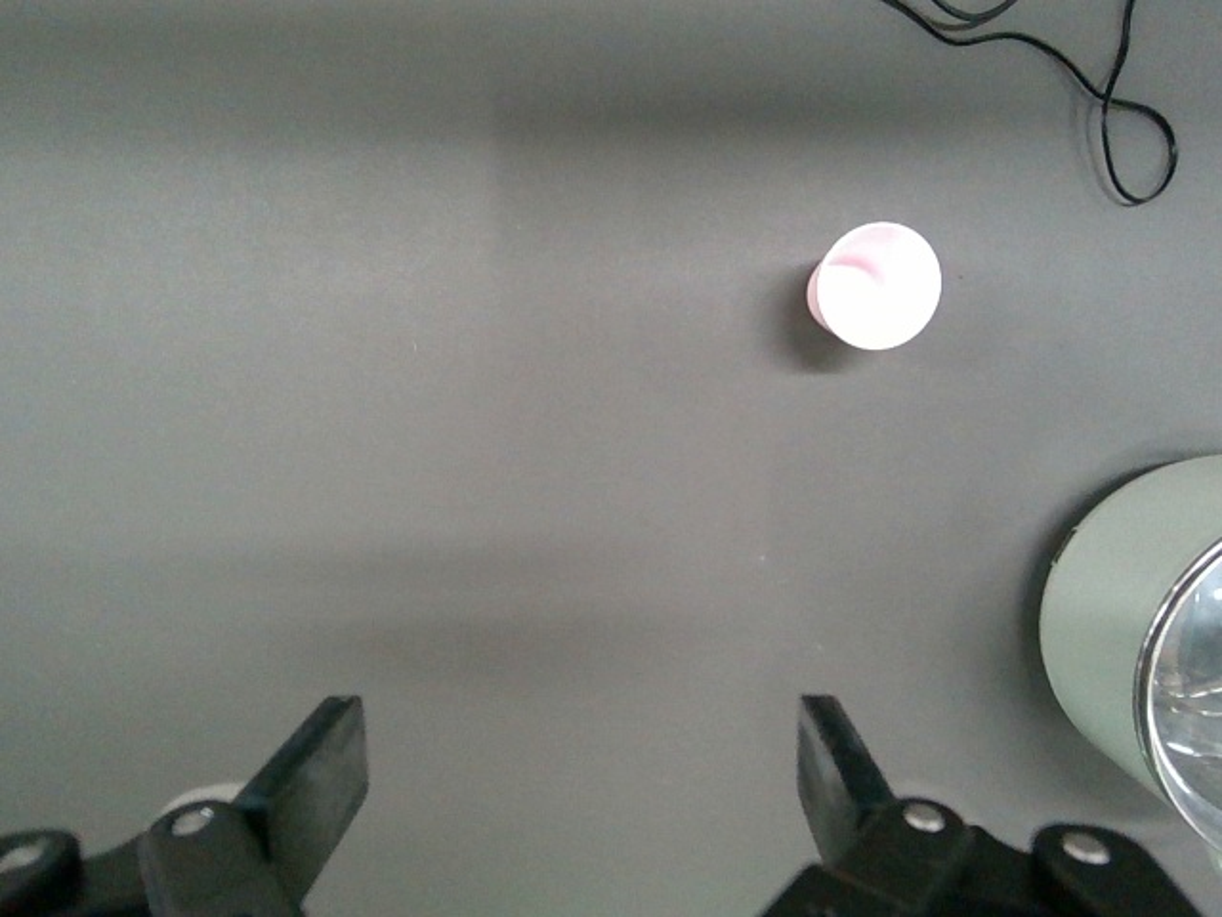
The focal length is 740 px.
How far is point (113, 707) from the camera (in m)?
0.61
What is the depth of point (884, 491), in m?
0.56
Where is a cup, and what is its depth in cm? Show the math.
Location: (875, 287)
Opposite edges: (839, 336), (919, 234)
Size in the image = √((919 - 839)² + (336 - 234)²) = 130 px
Physical size ≈ 7.8 cm
Depth = focal length × physical size / size in the image = 740 × 7.8 / 130 = 44.4 cm
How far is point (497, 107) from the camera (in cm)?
53.0
